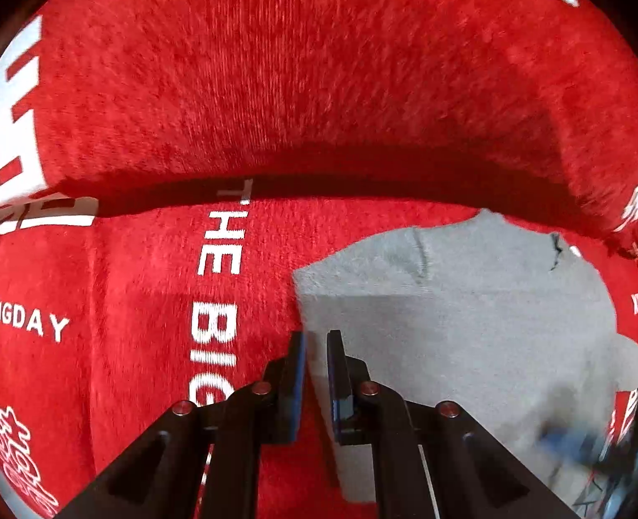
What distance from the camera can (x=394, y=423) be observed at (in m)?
0.059

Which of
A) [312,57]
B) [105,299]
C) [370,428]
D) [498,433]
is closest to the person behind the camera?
[370,428]

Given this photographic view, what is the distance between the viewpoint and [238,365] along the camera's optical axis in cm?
16.7

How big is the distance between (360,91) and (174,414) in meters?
0.171

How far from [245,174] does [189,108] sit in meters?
0.075

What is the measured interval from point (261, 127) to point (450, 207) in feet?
0.639

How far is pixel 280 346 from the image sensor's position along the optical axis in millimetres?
176

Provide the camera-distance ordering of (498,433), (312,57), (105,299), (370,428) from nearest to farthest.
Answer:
(370,428) < (312,57) < (498,433) < (105,299)

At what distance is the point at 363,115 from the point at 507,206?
20.3 cm

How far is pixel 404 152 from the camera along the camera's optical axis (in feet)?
0.549

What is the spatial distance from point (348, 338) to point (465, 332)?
0.096 meters

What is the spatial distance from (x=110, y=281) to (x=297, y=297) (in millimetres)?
188

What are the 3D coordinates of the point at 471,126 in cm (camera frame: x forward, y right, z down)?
(13.5, 10.3, -9.1)

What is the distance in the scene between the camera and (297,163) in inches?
7.15

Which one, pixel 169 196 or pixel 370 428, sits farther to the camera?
pixel 169 196

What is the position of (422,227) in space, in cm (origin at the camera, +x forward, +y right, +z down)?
(20.8, 8.9, -2.8)

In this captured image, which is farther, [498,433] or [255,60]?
[498,433]

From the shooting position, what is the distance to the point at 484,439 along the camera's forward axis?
4.8cm

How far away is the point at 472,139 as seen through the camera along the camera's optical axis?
0.145 metres

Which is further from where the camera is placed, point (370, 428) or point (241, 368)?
point (241, 368)

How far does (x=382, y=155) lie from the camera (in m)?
0.172

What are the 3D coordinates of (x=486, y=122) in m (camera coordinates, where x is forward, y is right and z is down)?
(0.128, 0.113, -0.094)

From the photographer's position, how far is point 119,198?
0.193 m
